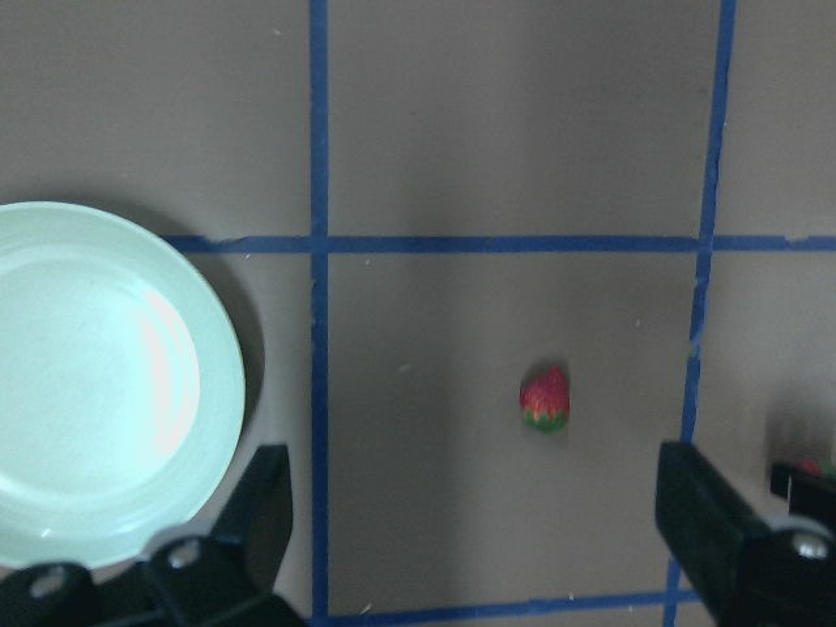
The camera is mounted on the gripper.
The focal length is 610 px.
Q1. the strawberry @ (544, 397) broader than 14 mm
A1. Yes

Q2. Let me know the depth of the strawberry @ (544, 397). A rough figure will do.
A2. 360 mm, roughly.

